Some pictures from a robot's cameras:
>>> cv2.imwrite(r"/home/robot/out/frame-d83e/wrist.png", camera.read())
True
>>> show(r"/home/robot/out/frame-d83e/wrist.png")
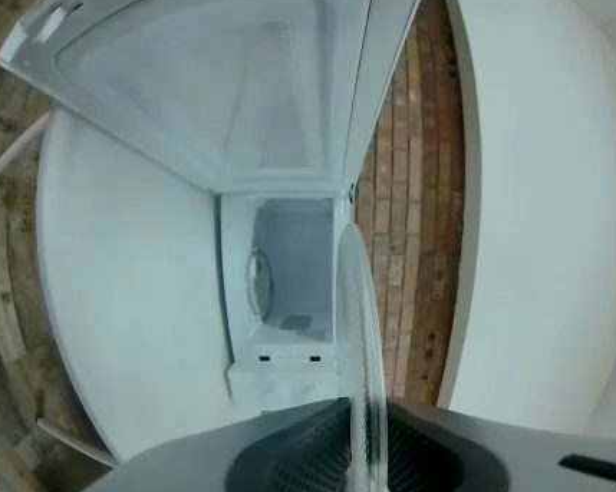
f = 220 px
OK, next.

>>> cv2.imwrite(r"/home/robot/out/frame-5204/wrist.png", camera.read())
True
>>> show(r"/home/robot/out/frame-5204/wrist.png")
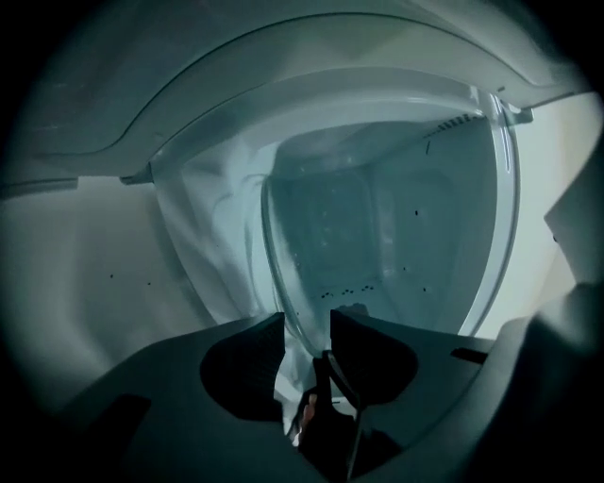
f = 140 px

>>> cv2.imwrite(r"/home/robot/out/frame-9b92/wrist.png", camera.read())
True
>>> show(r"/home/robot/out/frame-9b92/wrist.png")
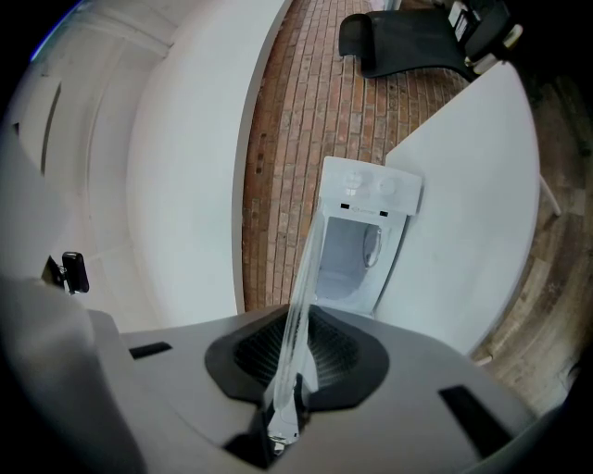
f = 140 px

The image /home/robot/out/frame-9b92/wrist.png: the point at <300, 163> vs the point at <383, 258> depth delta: 0.264m
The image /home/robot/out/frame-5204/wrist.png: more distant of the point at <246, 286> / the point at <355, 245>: The point at <355, 245>
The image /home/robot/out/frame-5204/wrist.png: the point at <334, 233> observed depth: 0.292m
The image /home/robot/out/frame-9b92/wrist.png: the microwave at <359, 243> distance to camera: 0.593m
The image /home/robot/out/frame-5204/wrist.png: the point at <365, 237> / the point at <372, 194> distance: 0.089m
